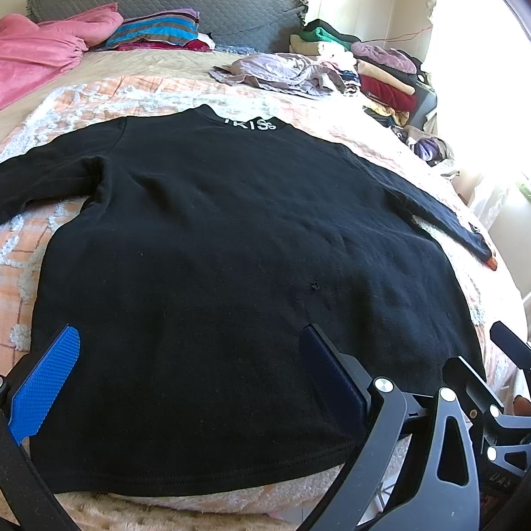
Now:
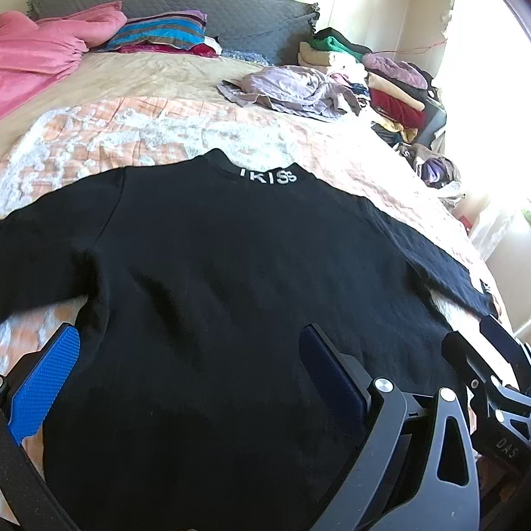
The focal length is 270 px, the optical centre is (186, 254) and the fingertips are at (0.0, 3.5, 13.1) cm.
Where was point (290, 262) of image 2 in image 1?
[268, 176]
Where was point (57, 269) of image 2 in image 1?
[69, 174]
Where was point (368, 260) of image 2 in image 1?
[344, 184]
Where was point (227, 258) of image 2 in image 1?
[212, 170]
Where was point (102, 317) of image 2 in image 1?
[105, 195]
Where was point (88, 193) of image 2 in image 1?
[96, 133]
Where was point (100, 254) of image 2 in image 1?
[107, 160]
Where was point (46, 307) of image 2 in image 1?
[56, 202]
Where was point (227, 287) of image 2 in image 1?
[211, 186]
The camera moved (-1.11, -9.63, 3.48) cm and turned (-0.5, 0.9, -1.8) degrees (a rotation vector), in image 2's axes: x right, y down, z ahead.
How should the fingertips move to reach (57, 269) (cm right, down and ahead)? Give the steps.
In image 1: (69, 174)
Lens distortion: too large to triangulate
Depth ≈ 19.7 cm
Right of the camera ≈ -10.3 cm
Down from the camera ≈ 1.2 cm
From the fingertips = (right, down, depth) - fingertips = (-10.3, 1.2, 19.7) - (0.0, 3.5, 13.1) = (-10.3, -2.3, 6.6) cm
Between the fingers? no
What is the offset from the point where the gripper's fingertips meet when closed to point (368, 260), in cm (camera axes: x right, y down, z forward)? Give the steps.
In image 1: (344, 184)
Lens distortion: too large to triangulate
Depth ≈ 26.8 cm
Right of the camera ≈ 21.6 cm
Down from the camera ≈ 0.8 cm
From the fingertips = (right, down, depth) - fingertips = (21.6, 0.8, 26.8) - (0.0, 3.5, 13.1) = (21.6, -2.7, 13.7) cm
Between the fingers? no
